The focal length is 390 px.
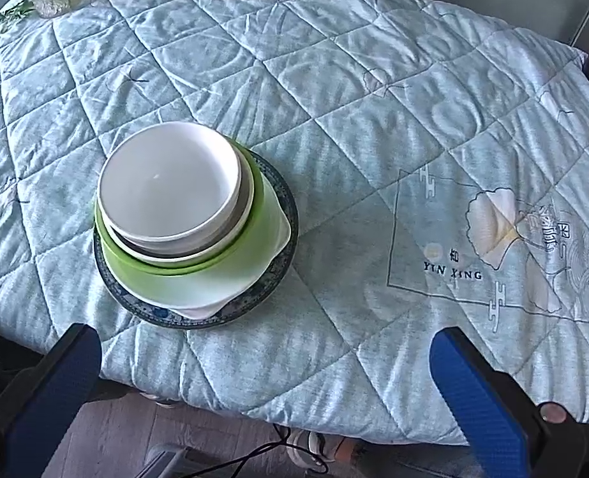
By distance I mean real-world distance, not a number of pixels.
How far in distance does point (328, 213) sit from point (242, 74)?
199 millimetres

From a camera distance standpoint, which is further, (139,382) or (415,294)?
(415,294)

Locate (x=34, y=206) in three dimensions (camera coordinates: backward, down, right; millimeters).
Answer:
(-329, -28, -259)

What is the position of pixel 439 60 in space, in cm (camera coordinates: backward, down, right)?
(-45.0, -22.9, 19.3)

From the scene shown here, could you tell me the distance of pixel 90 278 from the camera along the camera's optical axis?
30.7 centimetres

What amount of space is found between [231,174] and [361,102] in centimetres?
21.4

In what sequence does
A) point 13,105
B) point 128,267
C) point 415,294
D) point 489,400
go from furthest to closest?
point 13,105 → point 415,294 → point 128,267 → point 489,400

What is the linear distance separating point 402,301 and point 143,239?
0.208m

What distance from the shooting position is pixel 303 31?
1.499 ft

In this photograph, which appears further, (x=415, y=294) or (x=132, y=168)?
(x=415, y=294)

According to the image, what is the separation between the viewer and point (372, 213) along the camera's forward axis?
34.8 centimetres

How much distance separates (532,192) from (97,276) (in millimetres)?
438

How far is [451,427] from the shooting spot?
0.272 m

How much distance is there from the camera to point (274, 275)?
0.999ft

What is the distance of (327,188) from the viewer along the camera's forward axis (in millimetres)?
356

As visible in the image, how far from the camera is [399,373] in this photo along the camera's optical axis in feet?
0.947

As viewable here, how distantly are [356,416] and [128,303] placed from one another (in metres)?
0.197

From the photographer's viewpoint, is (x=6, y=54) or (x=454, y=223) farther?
(x=6, y=54)

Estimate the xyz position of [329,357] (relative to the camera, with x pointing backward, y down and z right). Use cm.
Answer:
(-29.3, 9.1, 2.8)

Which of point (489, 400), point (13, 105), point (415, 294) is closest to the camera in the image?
point (489, 400)

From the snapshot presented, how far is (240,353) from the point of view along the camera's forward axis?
289mm

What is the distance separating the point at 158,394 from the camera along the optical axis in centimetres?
28.2

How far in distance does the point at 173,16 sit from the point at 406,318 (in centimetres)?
48.0
